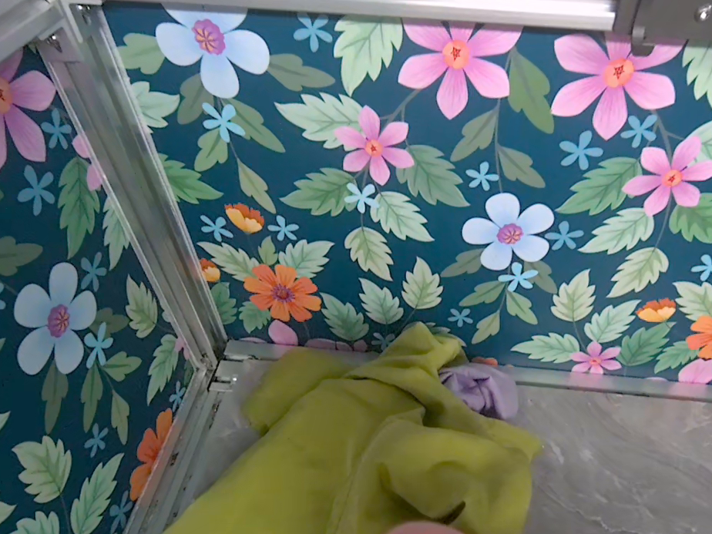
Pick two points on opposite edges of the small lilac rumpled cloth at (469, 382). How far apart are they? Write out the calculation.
Real size: about 9.3 cm
Endpoints: (440, 370), (518, 403)
Size in the image = sqrt((518 - 440)^2 + (403 - 370)^2) = 85 px
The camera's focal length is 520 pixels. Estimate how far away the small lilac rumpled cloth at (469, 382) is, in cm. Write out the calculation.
Distance = focal length * real size / size in the image = 520 * 9.3 / 85 = 56.9 cm
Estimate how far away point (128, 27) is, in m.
0.401
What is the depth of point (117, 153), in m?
0.446
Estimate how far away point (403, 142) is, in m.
0.447
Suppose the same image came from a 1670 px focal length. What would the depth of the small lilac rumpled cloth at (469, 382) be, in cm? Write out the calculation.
Distance = focal length * real size / size in the image = 1670 * 9.3 / 85 = 182.7 cm
